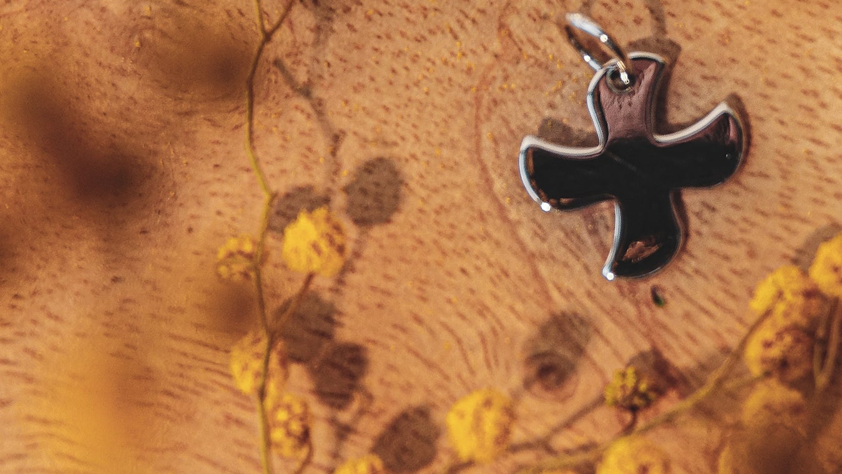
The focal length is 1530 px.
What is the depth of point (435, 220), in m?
0.127
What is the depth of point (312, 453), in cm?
12.4
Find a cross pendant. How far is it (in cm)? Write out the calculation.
Position in the image: (635, 164)
Edge pixels: (543, 209), (728, 107)
Apparent span = sqrt((728 - 543)**2 + (209 - 107)**2) = 211 px
Physical span ~ 1.7 cm
Depth = focal length * physical span / apparent span = 1530 * 1.7 / 211 = 12.3 cm
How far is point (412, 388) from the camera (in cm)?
12.5
